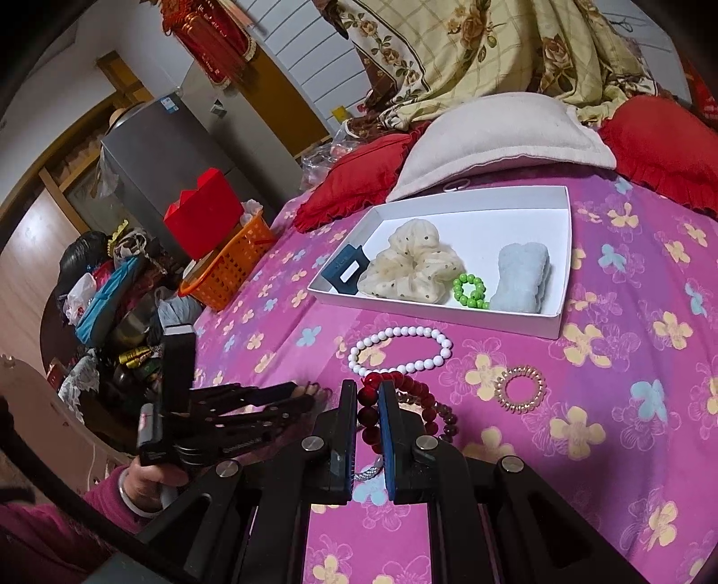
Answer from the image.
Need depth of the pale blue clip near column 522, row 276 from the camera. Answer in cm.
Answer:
20.6 centimeters.
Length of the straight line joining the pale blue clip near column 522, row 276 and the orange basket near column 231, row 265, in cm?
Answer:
66.7 centimeters.
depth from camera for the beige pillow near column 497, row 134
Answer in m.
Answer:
0.328 meters.
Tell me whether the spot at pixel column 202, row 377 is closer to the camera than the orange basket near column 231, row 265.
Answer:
Yes.
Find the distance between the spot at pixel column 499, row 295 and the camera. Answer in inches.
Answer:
8.7 inches.
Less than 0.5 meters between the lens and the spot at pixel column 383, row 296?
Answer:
Yes.
